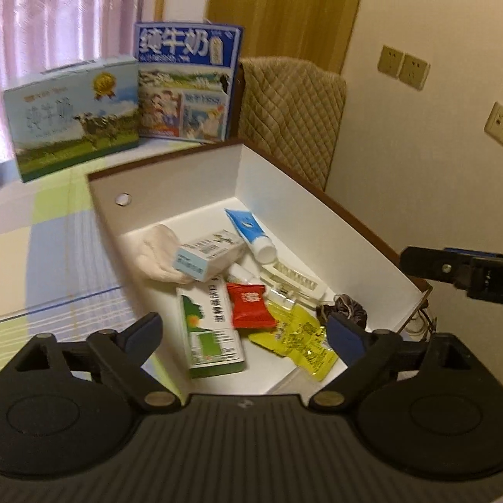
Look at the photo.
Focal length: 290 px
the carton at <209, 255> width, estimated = 5 centimeters
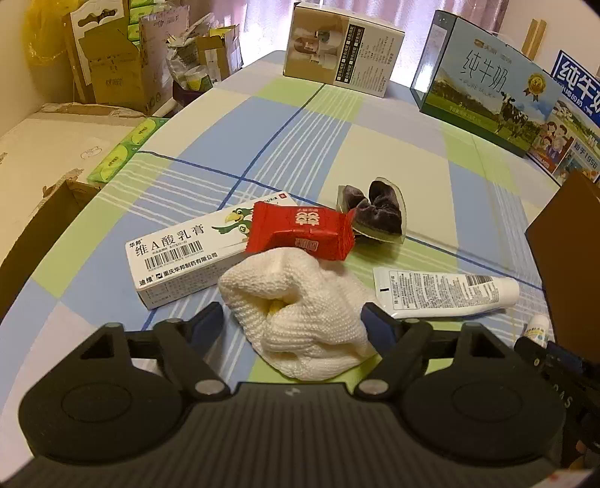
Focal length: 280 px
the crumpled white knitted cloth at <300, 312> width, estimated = 7 centimeters
